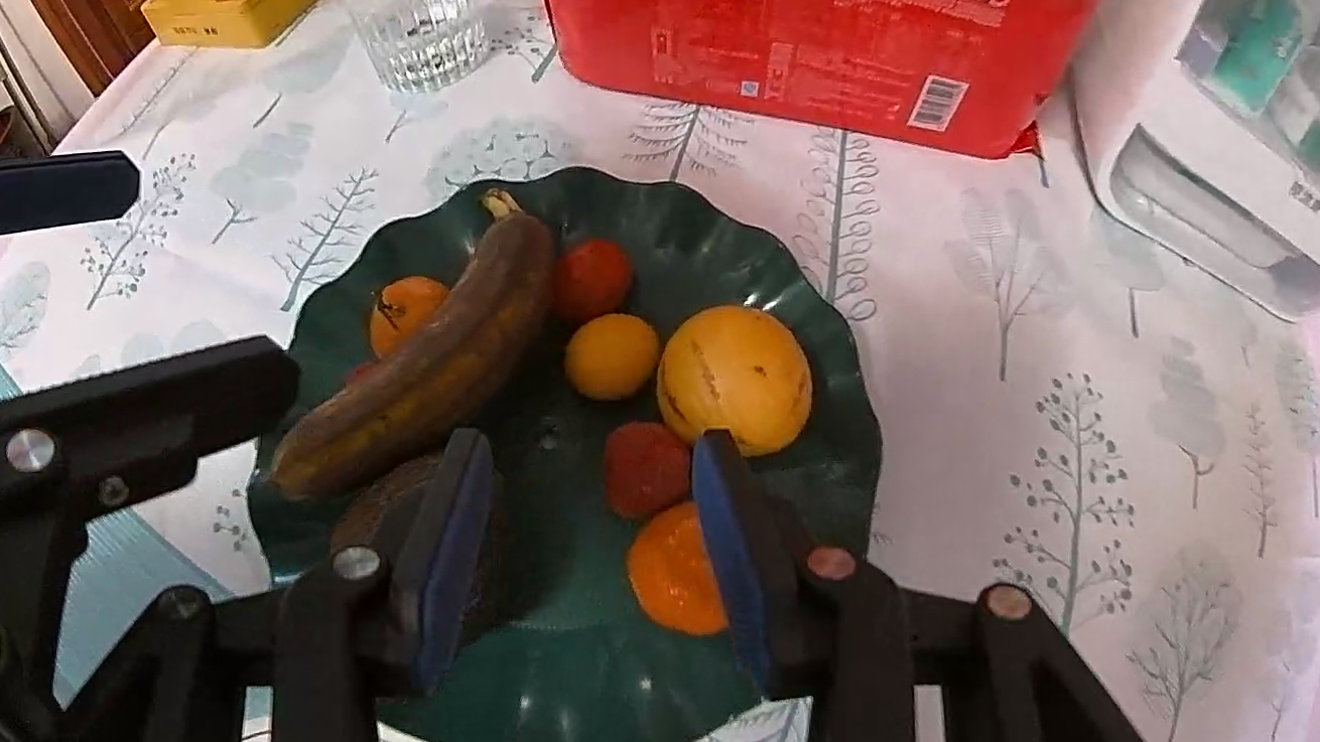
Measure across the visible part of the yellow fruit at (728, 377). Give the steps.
Physical span ~ 5.3 cm
Edges: (660, 362), (811, 395)
Span in pixels = sqrt((811 - 660)**2 + (395 - 362)**2) = 155 px
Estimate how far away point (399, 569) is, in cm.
7.8
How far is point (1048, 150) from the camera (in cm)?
29.8
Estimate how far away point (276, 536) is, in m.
0.20
